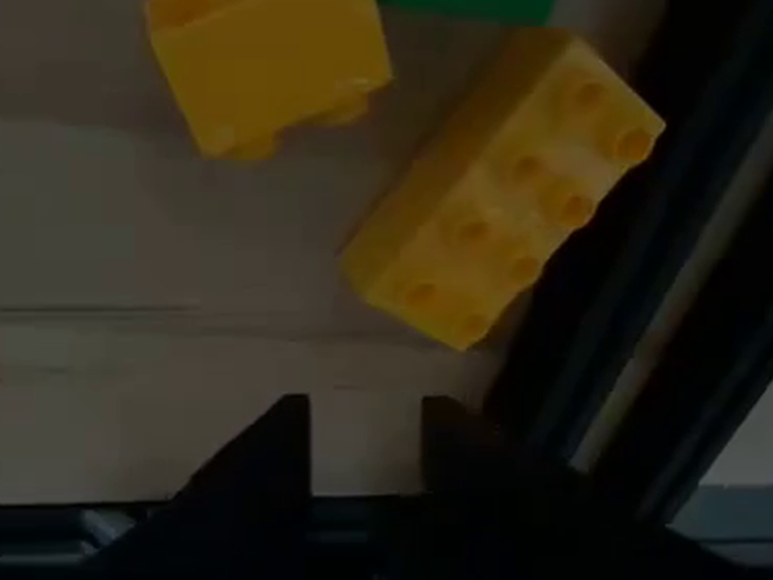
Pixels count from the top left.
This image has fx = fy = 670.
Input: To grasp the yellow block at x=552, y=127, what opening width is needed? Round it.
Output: 4cm.
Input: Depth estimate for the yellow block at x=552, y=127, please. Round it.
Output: 13cm.
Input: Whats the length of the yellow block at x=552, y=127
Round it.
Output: 6cm.
